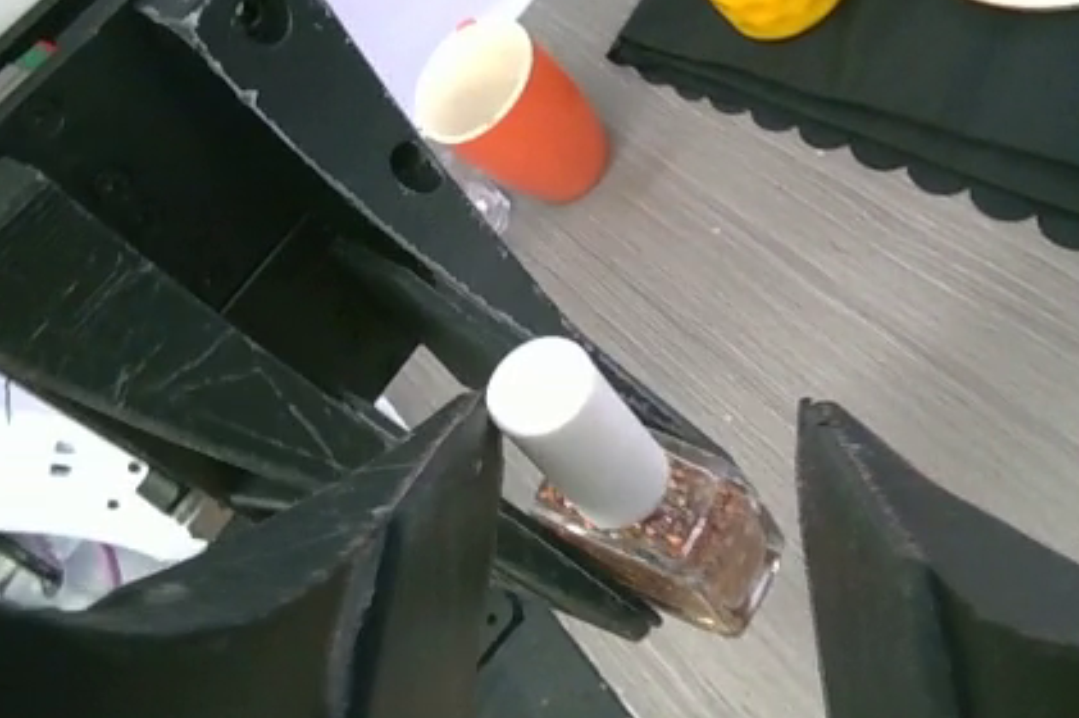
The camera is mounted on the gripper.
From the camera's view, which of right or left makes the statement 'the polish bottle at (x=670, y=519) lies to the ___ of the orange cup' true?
right
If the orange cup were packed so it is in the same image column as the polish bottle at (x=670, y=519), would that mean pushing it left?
no
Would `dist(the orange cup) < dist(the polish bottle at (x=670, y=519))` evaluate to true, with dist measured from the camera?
no
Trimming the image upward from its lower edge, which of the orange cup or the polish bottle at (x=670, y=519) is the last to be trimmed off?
the orange cup
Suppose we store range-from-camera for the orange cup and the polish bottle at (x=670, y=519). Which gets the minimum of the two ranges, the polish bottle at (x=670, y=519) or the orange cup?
the polish bottle
